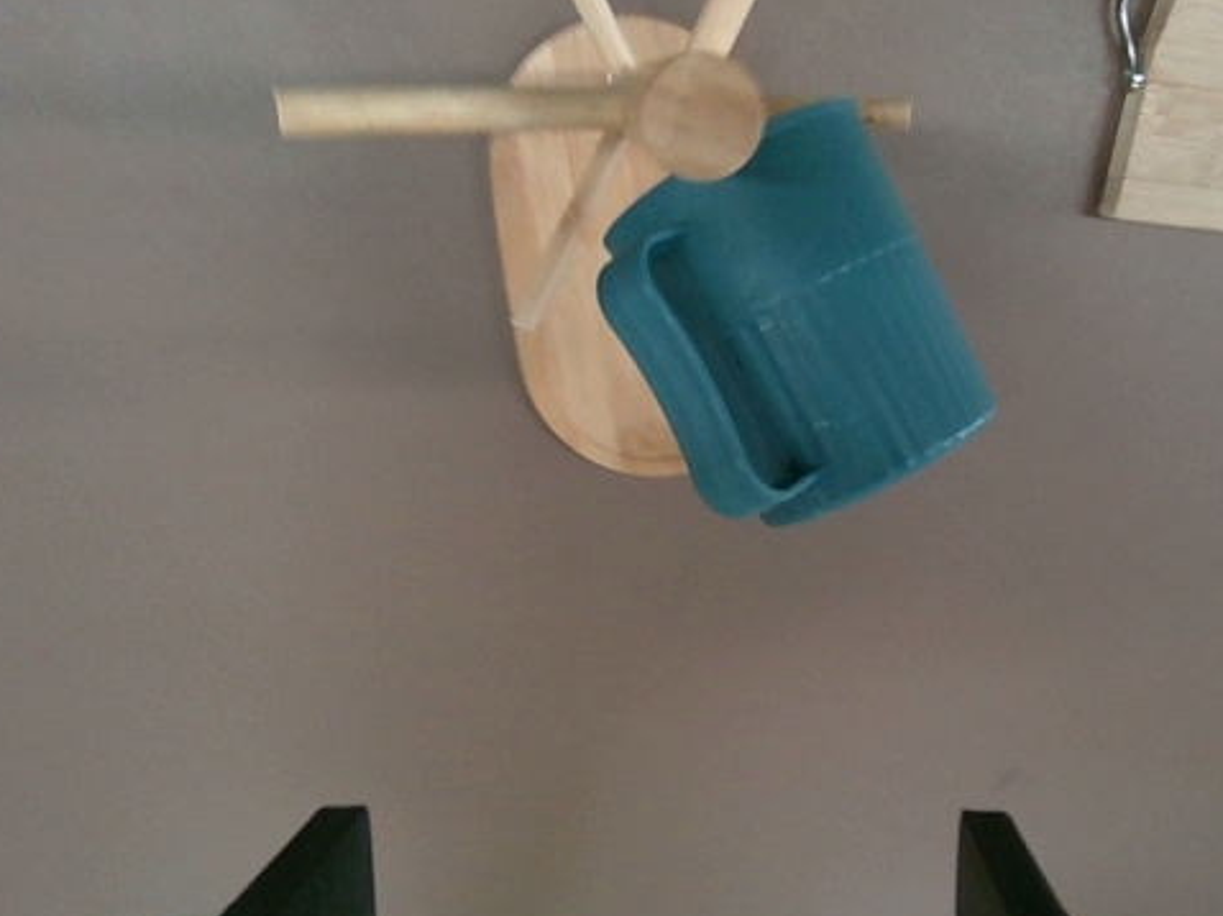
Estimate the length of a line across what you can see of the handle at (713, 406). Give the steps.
Physical size ≈ 7.1 cm
Edge pixels: (627, 254), (771, 507)
Apparent size = √((771 − 627)² + (507 − 254)²) = 291 px
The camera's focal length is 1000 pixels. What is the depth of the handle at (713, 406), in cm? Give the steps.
Distance from the camera = focal length × physical size ÷ apparent size = 1000 × 7.1 ÷ 291 = 24.4 cm
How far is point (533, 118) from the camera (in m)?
0.232
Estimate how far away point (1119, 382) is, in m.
0.557
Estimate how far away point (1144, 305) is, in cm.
54.2
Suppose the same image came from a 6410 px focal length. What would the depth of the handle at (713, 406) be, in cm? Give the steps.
Distance from the camera = focal length × physical size ÷ apparent size = 6410 × 7.1 ÷ 291 = 156.4 cm
